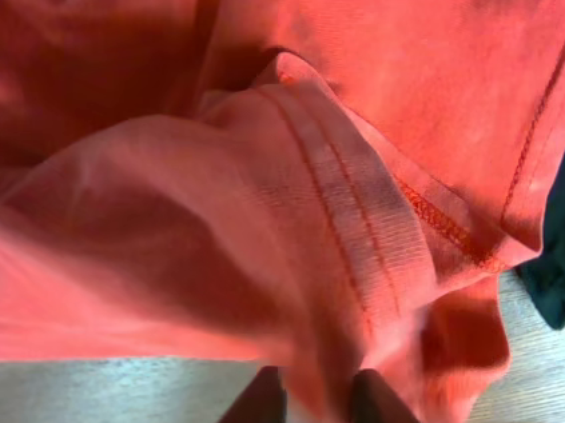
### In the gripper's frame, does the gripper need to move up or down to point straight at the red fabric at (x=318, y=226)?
up

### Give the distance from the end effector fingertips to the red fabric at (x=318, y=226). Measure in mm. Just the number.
37

